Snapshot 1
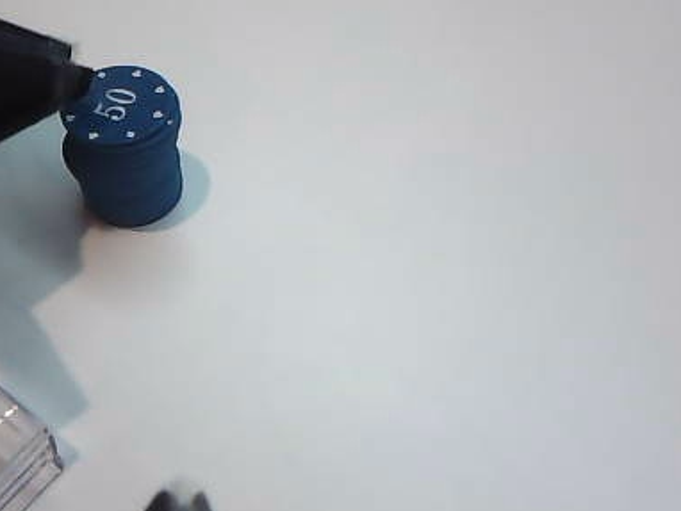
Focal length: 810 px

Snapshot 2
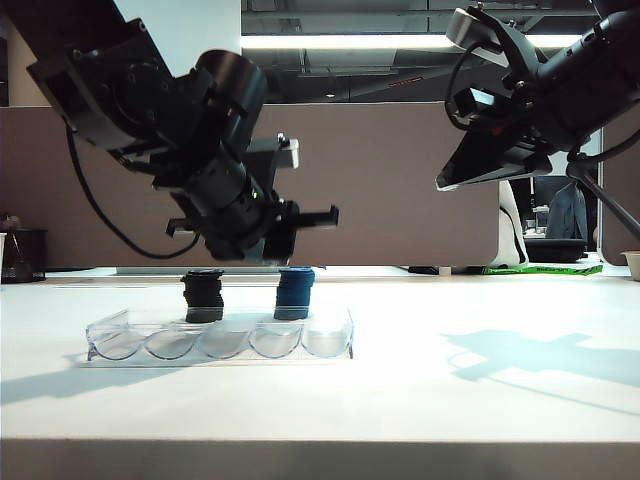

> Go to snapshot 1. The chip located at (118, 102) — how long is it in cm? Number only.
6.0
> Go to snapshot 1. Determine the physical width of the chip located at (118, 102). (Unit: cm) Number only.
4.0
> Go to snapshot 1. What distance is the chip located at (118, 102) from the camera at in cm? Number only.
27.9
